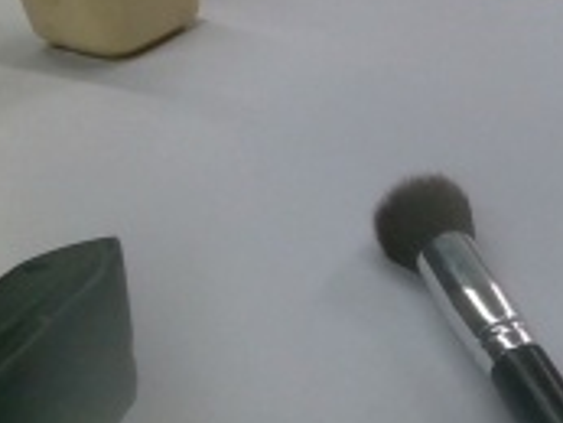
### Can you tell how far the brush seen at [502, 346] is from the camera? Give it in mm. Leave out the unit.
184

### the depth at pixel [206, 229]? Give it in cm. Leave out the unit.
27.7

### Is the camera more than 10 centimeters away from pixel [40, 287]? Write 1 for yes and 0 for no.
0

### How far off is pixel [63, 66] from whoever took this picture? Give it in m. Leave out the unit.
0.431

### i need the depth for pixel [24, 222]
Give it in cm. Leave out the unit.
30.1

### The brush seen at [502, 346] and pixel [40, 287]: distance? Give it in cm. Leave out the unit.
13.6

